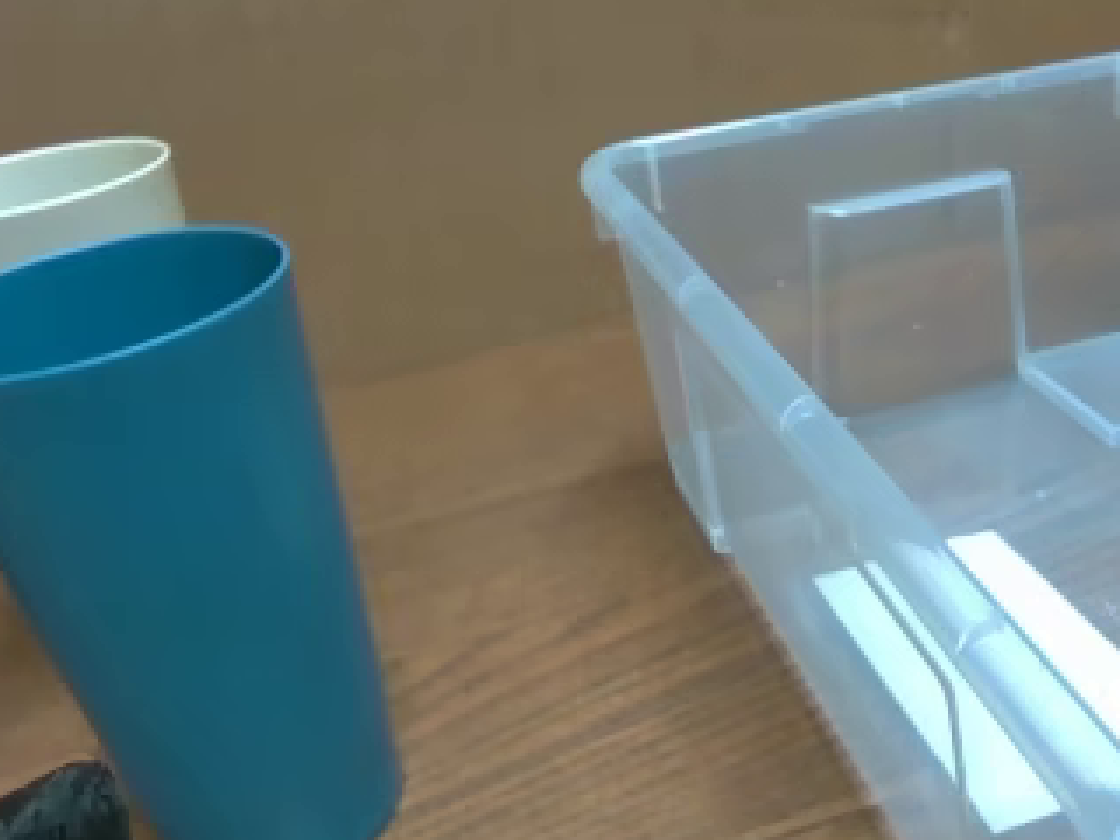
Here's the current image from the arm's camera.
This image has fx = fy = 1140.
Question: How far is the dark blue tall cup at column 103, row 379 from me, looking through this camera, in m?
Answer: ~0.229 metres.

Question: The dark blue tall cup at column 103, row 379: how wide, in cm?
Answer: ~7.7 centimetres.

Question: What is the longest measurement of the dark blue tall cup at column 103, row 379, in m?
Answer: ~0.178 metres.

